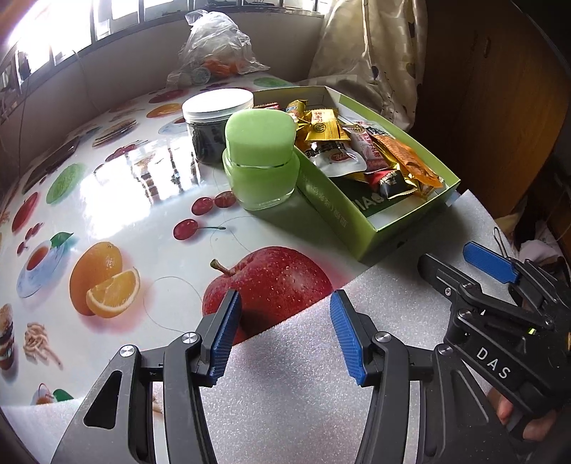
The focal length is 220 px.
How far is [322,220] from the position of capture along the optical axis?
169 millimetres

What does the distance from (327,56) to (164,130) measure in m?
0.616

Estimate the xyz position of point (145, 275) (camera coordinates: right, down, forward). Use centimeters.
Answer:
(-9.8, 2.5, 13.3)

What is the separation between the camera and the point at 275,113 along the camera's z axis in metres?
0.138

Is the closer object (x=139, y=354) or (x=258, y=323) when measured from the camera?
(x=139, y=354)

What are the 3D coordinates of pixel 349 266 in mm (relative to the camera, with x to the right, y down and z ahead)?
(46, 18, 147)

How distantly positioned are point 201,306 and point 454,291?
15.2 centimetres

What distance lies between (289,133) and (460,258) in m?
0.174

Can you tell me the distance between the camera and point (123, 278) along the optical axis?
0.129m

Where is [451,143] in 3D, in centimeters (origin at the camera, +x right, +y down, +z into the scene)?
(64.4, -37.0, 60.0)

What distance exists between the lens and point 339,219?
0.150m

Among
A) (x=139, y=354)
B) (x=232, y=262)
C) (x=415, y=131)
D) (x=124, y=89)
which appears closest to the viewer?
(x=139, y=354)

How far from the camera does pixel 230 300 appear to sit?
10.5cm

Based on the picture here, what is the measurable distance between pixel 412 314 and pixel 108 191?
298mm

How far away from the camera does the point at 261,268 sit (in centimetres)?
14.3

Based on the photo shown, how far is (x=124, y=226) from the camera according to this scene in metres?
0.154

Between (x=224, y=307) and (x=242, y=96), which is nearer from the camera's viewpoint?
(x=224, y=307)

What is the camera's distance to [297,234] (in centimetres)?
16.0

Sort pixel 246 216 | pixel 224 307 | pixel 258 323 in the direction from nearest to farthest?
pixel 224 307 → pixel 258 323 → pixel 246 216

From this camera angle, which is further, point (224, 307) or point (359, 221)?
point (359, 221)

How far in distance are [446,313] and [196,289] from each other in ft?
0.577

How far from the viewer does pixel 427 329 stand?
0.378ft
